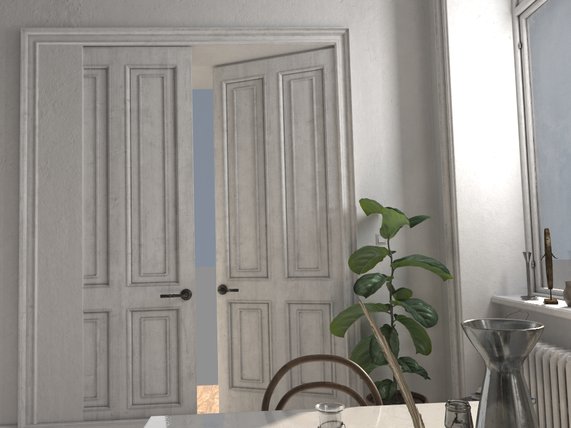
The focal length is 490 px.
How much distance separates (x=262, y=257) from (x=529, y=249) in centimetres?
189

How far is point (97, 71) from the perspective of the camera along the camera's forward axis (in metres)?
3.64

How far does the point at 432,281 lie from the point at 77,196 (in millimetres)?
2642

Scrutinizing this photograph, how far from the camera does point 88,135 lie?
3.61 meters

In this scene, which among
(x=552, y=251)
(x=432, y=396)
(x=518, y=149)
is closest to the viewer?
(x=552, y=251)

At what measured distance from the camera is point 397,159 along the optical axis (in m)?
3.69

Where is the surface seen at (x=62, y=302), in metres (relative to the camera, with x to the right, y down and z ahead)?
(-1.57, 0.59, 3.48)

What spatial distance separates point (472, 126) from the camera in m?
3.36

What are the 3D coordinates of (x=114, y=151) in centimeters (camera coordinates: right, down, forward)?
(-124, -49, 359)

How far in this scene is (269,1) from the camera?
3.71 m

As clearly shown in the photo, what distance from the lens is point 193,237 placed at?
3.58 m

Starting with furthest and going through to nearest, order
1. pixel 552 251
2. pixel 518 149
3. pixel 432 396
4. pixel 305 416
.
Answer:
pixel 432 396 → pixel 518 149 → pixel 552 251 → pixel 305 416

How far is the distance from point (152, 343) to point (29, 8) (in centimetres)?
260

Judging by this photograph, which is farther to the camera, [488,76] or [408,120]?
[408,120]

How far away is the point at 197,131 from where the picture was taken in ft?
141

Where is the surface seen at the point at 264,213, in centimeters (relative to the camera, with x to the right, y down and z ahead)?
(-16, -4, 387)

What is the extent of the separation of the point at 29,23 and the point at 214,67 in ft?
4.54

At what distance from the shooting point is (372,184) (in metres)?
3.66

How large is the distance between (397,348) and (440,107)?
168cm

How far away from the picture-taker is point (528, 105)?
3306 millimetres

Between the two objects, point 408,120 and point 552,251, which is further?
point 408,120

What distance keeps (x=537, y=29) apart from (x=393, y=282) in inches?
76.2

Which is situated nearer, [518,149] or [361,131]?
[518,149]
